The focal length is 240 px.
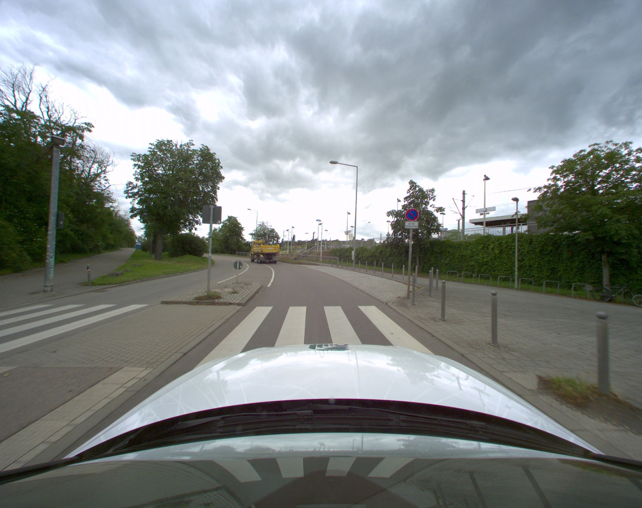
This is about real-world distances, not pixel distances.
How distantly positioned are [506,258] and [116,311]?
24051mm

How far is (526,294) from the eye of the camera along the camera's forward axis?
1204 centimetres

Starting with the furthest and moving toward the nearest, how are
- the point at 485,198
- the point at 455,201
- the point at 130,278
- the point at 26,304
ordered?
the point at 455,201 > the point at 485,198 > the point at 130,278 > the point at 26,304

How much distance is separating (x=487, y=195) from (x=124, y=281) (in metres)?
27.3

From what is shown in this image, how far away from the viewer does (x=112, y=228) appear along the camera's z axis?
5854 centimetres

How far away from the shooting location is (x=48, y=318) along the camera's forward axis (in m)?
5.84

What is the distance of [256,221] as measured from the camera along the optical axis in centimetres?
5316

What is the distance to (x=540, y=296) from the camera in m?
11.6

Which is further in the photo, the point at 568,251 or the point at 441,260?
the point at 441,260

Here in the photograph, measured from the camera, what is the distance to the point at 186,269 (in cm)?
1938

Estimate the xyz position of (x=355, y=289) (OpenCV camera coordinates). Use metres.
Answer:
(1.29, 1.55, 10.30)

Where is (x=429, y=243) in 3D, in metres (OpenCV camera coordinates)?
(9.74, -0.82, 22.55)

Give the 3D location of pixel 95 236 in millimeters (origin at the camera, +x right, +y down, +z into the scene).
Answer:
(-32590, -2309, 34109)

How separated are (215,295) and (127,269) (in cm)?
1256

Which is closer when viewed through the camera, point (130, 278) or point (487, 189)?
point (130, 278)

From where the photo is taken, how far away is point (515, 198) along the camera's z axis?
16.2 meters

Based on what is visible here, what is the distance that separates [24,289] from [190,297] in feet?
23.9

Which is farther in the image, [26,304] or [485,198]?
[485,198]

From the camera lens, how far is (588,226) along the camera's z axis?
13.6 meters

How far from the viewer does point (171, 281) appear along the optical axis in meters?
13.2

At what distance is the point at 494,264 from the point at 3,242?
32.1 meters

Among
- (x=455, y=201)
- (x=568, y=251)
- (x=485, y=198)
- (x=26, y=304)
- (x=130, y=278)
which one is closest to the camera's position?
(x=26, y=304)

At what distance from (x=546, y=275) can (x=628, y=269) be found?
3.72m
